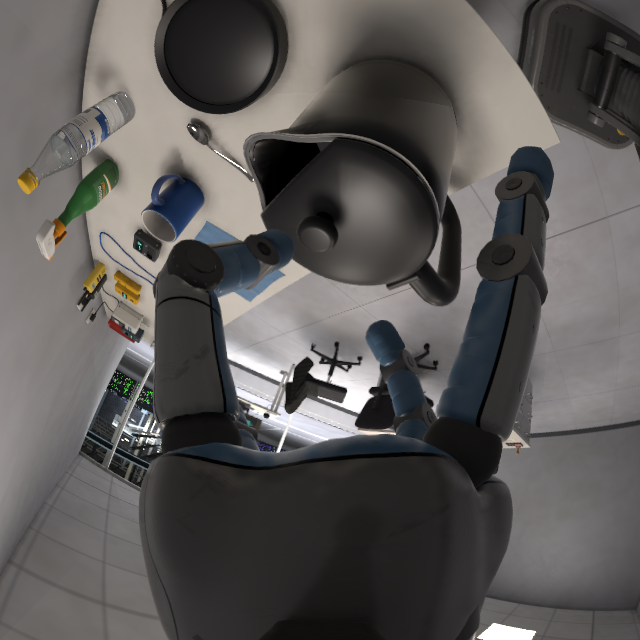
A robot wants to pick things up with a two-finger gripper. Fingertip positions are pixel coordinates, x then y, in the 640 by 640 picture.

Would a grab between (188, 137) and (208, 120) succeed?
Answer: Yes

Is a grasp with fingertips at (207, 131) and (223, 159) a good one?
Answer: No

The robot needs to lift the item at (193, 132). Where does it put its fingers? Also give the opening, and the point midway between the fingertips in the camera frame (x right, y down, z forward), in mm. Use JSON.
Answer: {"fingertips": [[199, 152], [223, 135]], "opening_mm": 60, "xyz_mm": [-162, -262, 355]}

